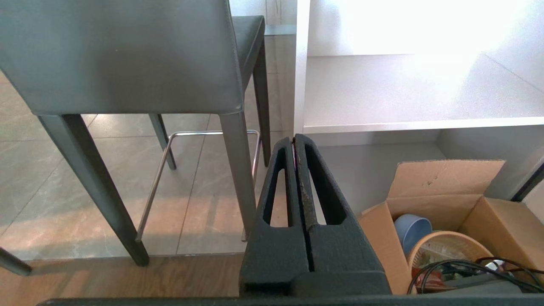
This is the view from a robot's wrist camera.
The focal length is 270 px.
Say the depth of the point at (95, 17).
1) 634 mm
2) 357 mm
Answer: 2) 357 mm
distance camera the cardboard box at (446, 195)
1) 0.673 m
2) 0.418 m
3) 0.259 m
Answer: 1) 0.673 m
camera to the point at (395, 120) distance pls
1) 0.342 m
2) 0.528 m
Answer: 2) 0.528 m
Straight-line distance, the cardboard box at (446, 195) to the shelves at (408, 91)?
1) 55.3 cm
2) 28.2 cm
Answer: 2) 28.2 cm
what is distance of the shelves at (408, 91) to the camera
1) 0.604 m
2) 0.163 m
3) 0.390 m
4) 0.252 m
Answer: 1) 0.604 m
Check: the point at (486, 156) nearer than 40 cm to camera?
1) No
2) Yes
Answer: 1) No
